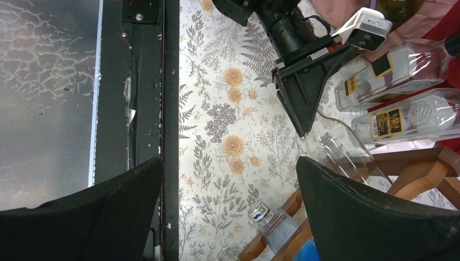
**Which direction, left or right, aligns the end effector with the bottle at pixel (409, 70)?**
Right.

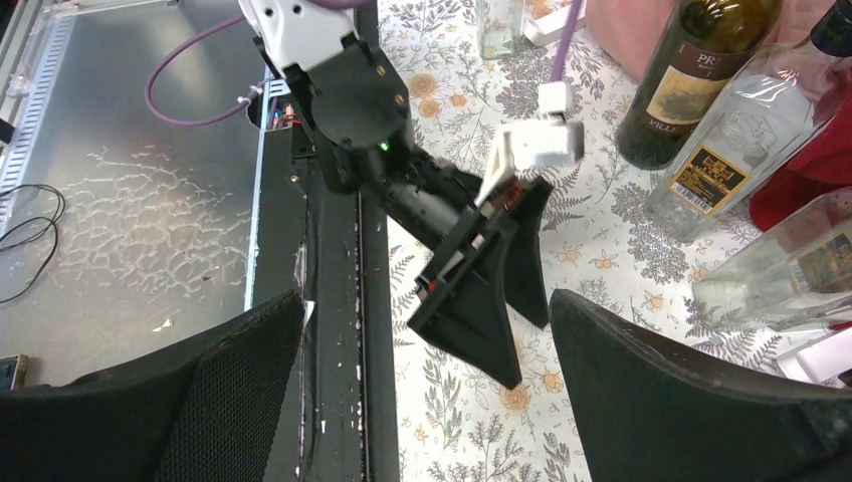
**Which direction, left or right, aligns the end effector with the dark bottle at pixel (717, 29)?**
Right.

